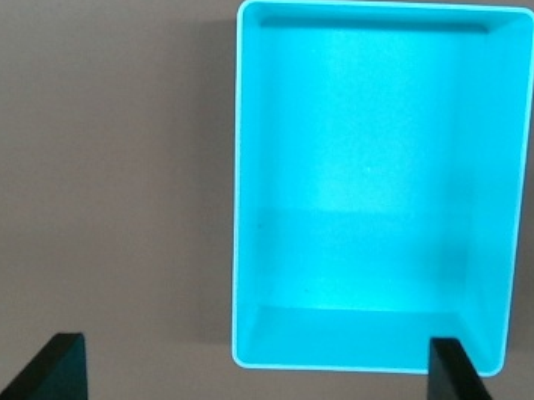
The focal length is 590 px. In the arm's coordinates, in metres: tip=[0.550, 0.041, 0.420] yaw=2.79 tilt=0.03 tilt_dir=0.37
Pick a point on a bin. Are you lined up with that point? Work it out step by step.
Bin: pixel (373, 180)
Where the gripper would land: (296, 139)
Offset right in the image ≈ 0.075 m
Offset up in the image ≈ -0.042 m
Image right, in the arm's axes = (cos(yaw), sin(yaw)) = (cos(2.79), sin(2.79)) = (-0.939, 0.344)
Image up, in the arm's axes = (-sin(yaw), cos(yaw)) = (-0.344, -0.939)
Move = offset right × image right + offset up × image up = 0.075 × (-0.939, 0.344) + (-0.042) × (-0.344, -0.939) = (-0.056, 0.065) m
Goal = tip + move = (0.550, 0.041) + (-0.056, 0.065) = (0.494, 0.106) m
Distance to move = √((-0.056)² + 0.065²) = 0.086 m
Lined up (within 0.02 m)? 0.086 ≥ 0.02, so no
